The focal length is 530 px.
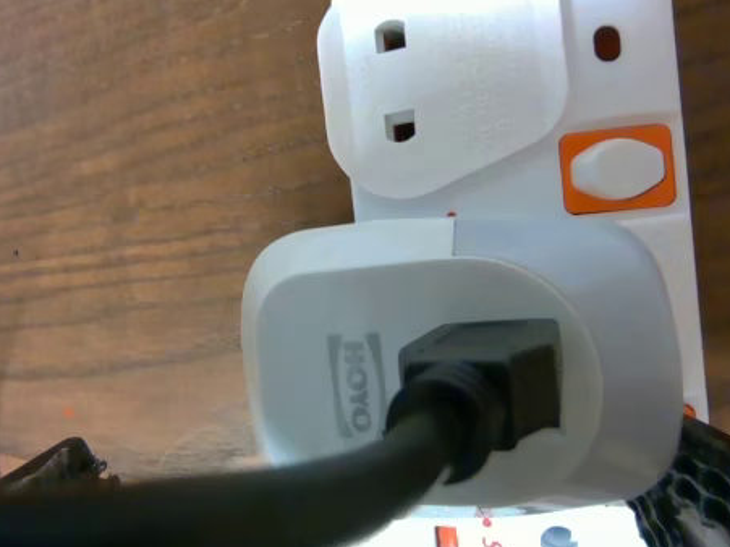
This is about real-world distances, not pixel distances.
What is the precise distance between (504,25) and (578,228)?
46 mm

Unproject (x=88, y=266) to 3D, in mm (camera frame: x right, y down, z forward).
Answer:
(-89, -2, 164)

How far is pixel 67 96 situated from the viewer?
16.2cm

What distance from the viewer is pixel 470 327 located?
69mm

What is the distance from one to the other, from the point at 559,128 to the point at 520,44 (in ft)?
0.057

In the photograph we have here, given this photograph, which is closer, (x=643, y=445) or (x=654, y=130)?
(x=643, y=445)

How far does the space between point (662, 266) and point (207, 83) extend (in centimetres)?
12.3

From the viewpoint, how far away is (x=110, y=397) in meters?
0.165

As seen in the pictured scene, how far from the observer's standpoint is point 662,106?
9.9 cm

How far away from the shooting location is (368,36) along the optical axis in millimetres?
107

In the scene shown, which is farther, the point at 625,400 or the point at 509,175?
the point at 509,175

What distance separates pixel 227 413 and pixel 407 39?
0.111m

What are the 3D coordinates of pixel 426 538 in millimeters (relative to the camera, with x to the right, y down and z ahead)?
(13, 58, 116)

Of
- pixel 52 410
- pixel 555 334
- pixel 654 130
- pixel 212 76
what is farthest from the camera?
pixel 52 410

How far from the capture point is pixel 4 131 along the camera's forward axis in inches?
6.70

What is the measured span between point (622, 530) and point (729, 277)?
0.059 meters

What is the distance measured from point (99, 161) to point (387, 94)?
10.2cm

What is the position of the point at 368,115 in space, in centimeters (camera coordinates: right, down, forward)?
(0.1, -3.2, 10.8)

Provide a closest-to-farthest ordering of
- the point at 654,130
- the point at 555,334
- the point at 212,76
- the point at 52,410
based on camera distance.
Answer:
the point at 555,334
the point at 654,130
the point at 212,76
the point at 52,410

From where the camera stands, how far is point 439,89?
10.4 cm

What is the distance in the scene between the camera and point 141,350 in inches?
6.29

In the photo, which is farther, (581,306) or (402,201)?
(402,201)

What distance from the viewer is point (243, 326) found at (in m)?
0.091
